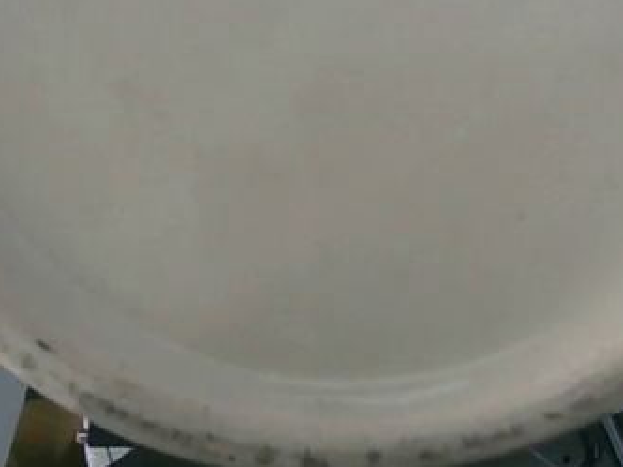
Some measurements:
sensor-to-surface at column 265, row 417 distance ... 7.4 cm
the surface at column 622, row 319 depth ... 7.2 cm
the surface at column 453, row 164 depth from viewpoint ... 7.7 cm
the surface at column 243, row 42 camera distance ... 8.0 cm
true distance the surface at column 81, row 100 to the surface at column 265, row 417 ... 3.5 cm
